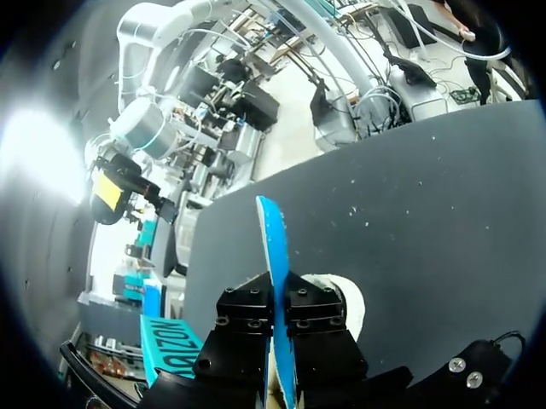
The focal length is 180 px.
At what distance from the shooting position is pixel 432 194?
0.440ft

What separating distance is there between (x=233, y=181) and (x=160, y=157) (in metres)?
1.682

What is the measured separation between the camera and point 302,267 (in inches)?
8.93

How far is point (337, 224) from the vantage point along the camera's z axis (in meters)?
0.211

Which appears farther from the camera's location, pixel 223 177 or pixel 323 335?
pixel 223 177

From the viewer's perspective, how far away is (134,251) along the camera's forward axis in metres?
3.786

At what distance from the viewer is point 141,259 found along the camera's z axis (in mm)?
3901

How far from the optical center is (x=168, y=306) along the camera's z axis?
3.060ft

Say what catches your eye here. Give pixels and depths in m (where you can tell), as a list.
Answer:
- thin blue insole (275,273): 0.098 m
- white shoe (345,298)

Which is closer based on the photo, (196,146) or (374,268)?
(374,268)

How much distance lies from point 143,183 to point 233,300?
0.250 meters

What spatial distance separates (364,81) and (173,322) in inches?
50.10

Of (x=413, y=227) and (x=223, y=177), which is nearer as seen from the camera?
(x=413, y=227)

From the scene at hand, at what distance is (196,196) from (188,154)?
289.6cm

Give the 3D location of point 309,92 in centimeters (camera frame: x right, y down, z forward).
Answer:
(34.9, -134.6, 173.1)

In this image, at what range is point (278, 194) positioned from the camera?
0.313m

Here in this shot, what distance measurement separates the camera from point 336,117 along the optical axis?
0.864 metres

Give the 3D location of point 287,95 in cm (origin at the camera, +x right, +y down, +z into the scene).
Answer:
(11.3, -156.0, 209.1)
